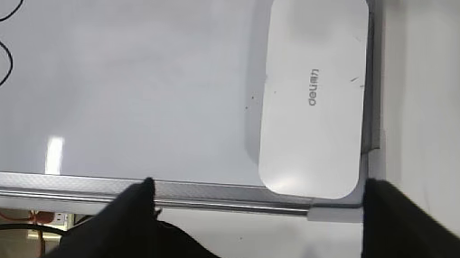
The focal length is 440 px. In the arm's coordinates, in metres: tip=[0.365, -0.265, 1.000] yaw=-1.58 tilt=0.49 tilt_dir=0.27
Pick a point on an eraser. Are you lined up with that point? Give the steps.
Eraser: pixel (314, 92)
Where the gripper would land: (286, 169)
Gap right in the image: about 0.018 m
Gap up in the image: about 0.046 m
Image right, in the arm's axes = (cos(yaw), sin(yaw)) = (cos(-1.58), sin(-1.58)) = (-0.009, -1.000)
Image up, in the arm's axes = (-sin(yaw), cos(yaw)) = (1.000, -0.009)
Move = gap right * image right + gap up * image up = 0.018 * (-0.009, -1.000) + 0.046 * (1.000, -0.009) = (0.046, -0.018) m
New position = tip + move = (0.365, -0.265) + (0.046, -0.018) = (0.411, -0.283) m
Distance to move = sqrt(0.046^2 + (-0.018)^2) = 0.049 m
Lined up (within 0.02 m)? 0.049 >= 0.02, so no
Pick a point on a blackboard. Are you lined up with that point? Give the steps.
Blackboard: pixel (151, 36)
Where the gripper would land: (286, 169)
Gap right in the image: about -0.097 m
Gap up in the image: about 0.092 m
Image right, in the arm's axes = (cos(yaw), sin(yaw)) = (cos(-1.58), sin(-1.58)) = (-0.009, -1.000)
Image up, in the arm's axes = (-sin(yaw), cos(yaw)) = (1.000, -0.009)
Move = gap right * image right + gap up * image up = -0.097 * (-0.009, -1.000) + 0.092 * (1.000, -0.009) = (0.093, 0.096) m
New position = tip + move = (0.365, -0.265) + (0.093, 0.096) = (0.458, -0.169) m
Distance to move = sqrt(0.093^2 + 0.096^2) = 0.134 m
Lined up (within 0.02 m)? 0.134 >= 0.02, so no
